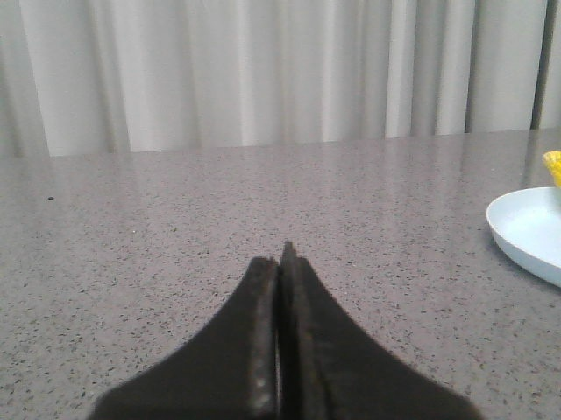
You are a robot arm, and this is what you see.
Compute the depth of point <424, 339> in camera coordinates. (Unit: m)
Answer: The camera sees point <424, 339> at a depth of 0.242m.
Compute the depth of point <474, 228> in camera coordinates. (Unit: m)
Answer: The camera sees point <474, 228> at a depth of 0.372m.
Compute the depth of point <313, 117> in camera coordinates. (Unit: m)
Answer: The camera sees point <313, 117> at a depth of 0.708m.
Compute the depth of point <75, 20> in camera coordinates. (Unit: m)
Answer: The camera sees point <75, 20> at a depth of 0.638m.
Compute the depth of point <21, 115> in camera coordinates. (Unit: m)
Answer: The camera sees point <21, 115> at a depth of 0.680m.
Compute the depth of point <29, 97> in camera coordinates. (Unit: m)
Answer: The camera sees point <29, 97> at a depth of 0.666m.
